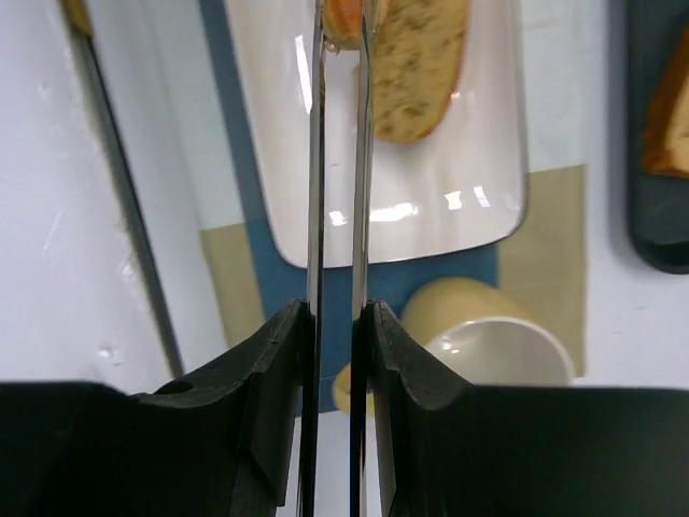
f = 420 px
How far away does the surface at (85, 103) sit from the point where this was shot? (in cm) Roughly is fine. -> 26
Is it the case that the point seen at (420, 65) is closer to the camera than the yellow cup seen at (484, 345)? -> Yep
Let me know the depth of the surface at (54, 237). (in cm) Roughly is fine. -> 28
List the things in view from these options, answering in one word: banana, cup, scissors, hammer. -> cup
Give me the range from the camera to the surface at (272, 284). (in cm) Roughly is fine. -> 29
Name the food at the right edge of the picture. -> a piece of bread
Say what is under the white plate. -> a blue and tan cloth
